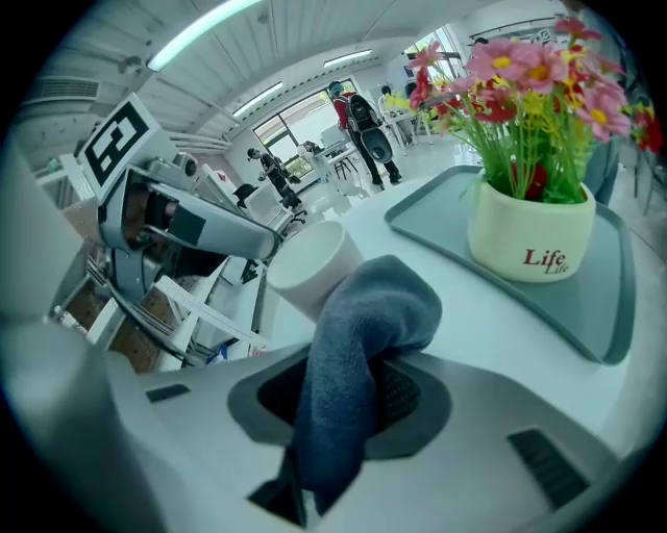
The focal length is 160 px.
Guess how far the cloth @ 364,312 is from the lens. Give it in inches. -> About 3.0 inches from the camera.
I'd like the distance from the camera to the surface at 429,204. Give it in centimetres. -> It's about 23.3 centimetres away.
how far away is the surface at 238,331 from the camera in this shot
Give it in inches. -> 39.0 inches, roughly.
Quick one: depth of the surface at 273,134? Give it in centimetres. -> Roughly 320.4 centimetres.
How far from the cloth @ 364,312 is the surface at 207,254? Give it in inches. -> About 5.5 inches, straight-line.
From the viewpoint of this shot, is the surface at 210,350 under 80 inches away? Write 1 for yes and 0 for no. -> 1
